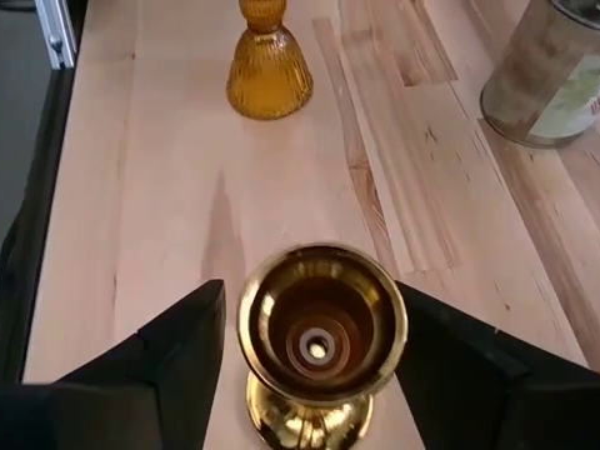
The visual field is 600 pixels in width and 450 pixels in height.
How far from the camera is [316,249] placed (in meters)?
0.09

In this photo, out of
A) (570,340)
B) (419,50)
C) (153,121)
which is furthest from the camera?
(419,50)

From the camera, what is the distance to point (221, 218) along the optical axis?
278mm

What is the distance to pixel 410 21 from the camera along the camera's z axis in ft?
1.23

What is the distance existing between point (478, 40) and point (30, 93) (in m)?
0.40

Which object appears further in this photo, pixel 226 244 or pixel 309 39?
pixel 309 39

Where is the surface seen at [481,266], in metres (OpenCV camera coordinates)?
(0.113, 0.026, 0.261)

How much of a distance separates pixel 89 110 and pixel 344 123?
0.21 metres

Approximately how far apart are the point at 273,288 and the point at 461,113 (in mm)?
288

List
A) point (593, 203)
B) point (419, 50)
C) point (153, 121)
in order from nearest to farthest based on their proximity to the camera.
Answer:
point (593, 203)
point (153, 121)
point (419, 50)

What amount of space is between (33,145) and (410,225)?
29.7 centimetres

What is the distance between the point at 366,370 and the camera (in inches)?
3.10

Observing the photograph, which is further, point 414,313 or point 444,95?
point 444,95

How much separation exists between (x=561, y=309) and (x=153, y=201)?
0.893 ft

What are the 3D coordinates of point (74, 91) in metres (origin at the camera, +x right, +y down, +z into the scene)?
(-0.198, -0.117, 0.338)

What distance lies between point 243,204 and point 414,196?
4.70 inches

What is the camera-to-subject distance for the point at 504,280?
0.844 feet

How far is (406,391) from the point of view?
92 mm

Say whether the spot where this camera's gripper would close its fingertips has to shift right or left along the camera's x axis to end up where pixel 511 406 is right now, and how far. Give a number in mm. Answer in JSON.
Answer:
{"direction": "right", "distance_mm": 28}

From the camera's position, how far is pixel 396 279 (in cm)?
25.8

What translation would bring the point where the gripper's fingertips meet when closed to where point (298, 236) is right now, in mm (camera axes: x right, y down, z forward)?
(-4, -11, 162)

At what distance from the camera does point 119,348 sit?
2.55 inches

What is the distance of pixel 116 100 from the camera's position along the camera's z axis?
1.092ft

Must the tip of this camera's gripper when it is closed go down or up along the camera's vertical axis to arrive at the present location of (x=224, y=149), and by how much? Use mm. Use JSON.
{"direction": "up", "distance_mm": 77}

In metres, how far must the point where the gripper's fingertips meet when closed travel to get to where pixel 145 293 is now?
0.18

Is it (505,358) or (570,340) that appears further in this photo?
(570,340)

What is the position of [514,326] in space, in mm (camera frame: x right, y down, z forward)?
(125, 60, 244)
